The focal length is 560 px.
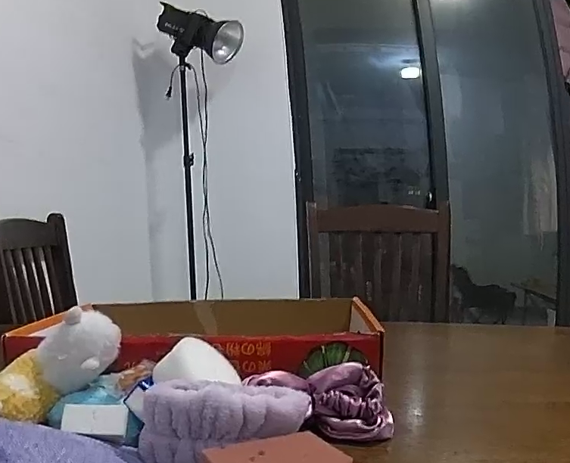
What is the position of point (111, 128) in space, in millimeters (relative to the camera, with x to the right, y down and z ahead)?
(-600, -387, 1949)

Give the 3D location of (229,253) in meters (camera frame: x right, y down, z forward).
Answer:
(-0.222, 0.090, 2.277)

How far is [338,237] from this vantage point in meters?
1.671

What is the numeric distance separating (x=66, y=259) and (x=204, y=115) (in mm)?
1018

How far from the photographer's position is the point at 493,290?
2.371 metres

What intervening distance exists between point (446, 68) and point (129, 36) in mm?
1317

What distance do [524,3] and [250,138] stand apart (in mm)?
1440

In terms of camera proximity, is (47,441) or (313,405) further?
(313,405)

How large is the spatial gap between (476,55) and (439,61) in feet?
0.590

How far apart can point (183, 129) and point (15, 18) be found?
2.889ft

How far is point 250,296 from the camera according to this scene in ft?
7.446

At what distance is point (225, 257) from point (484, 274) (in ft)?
3.679

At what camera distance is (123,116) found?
2.086m

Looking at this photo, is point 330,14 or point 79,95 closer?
point 79,95

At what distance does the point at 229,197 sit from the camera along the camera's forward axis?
89.62 inches

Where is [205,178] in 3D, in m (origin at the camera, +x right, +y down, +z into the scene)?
(-0.311, -0.218, 2.254)

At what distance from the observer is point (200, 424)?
1.027ft

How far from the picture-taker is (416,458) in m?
0.363

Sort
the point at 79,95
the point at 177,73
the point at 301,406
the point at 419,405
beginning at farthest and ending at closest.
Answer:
the point at 177,73 → the point at 79,95 → the point at 419,405 → the point at 301,406

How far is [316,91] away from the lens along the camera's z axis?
2.388m

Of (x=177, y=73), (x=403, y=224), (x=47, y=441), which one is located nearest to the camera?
(x=47, y=441)

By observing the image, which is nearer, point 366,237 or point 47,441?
point 47,441

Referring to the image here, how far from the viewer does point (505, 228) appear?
2.351 meters
